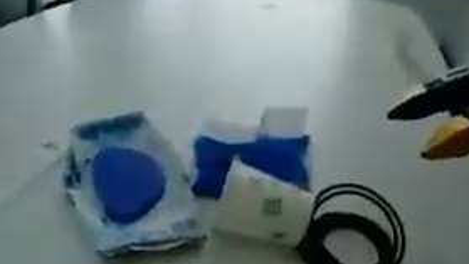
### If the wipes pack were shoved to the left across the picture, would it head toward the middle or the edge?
The edge.

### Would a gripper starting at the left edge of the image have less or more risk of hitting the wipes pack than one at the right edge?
More.

